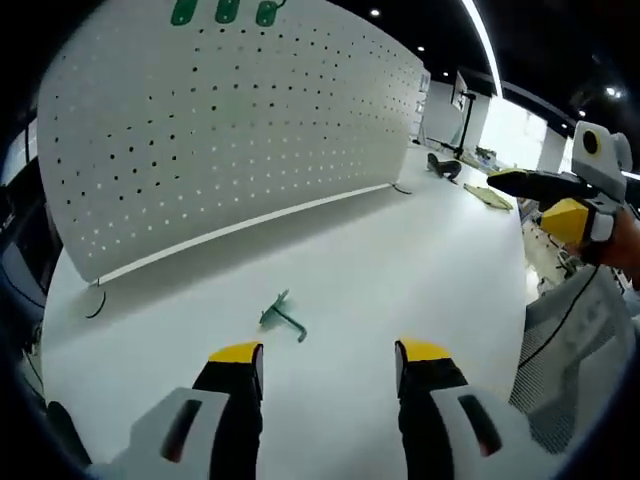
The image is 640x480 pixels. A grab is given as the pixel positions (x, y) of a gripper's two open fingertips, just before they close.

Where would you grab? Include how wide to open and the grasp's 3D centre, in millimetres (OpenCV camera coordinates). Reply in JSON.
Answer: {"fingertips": [[248, 309], [314, 318]], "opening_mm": 66, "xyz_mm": [-43, 67, 194]}

